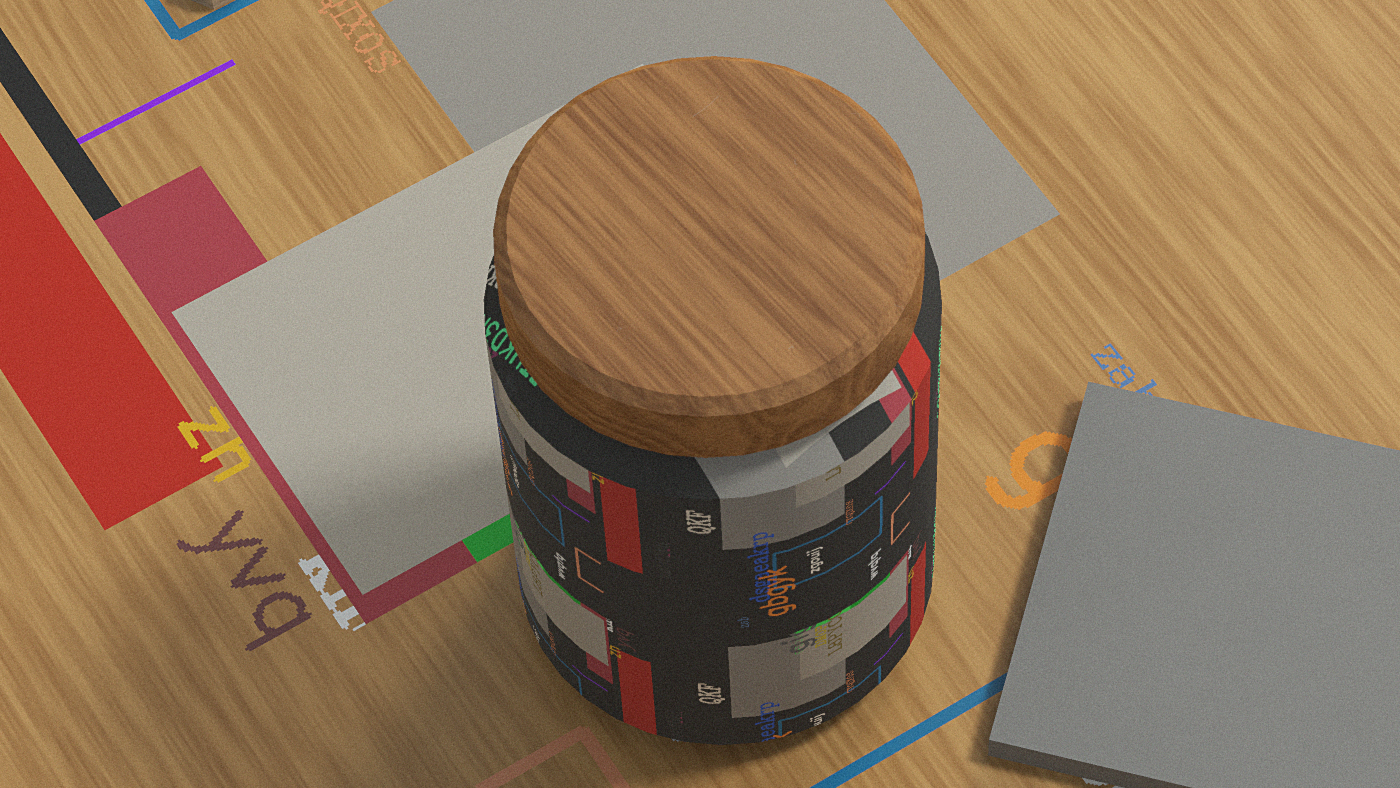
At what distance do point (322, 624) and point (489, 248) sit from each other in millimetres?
75

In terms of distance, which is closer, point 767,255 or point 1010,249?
point 767,255

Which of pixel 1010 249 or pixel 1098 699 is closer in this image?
pixel 1098 699

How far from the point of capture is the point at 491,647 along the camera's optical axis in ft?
2.272

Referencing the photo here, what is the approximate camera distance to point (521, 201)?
61.4 centimetres

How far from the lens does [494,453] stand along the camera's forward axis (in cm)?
71.1

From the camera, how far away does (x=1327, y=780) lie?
0.670 meters

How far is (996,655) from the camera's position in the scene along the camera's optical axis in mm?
689

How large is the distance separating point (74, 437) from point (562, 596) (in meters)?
0.103

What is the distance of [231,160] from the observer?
0.743 m

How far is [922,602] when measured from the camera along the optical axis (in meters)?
0.680

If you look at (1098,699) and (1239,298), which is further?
(1239,298)

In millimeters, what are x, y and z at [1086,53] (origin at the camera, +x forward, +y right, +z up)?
(749, 66, 58)

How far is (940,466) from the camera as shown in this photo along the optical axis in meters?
0.707

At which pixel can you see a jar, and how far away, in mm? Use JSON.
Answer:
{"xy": [717, 397], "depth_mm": 597}

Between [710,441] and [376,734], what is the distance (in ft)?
0.354

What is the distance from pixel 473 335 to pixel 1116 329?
0.106m

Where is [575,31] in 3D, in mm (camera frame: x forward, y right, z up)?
(755, -21, 63)
